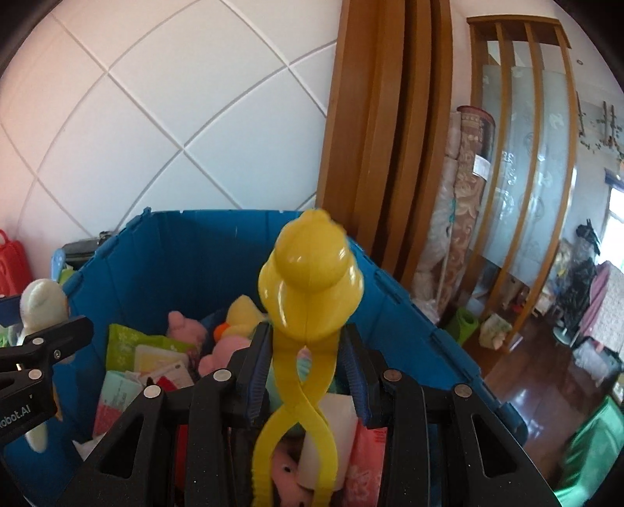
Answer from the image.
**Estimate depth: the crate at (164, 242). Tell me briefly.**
That's 472 millimeters.

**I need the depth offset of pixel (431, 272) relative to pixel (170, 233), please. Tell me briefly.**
About 517 millimeters further away.

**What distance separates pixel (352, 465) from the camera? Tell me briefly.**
The camera is 153 millimeters from pixel (352, 465).

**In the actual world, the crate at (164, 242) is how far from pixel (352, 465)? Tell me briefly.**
About 533 millimeters.

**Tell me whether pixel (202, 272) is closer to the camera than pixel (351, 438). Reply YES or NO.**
NO

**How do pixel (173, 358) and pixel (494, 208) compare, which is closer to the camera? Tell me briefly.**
Pixel (173, 358), it seems.

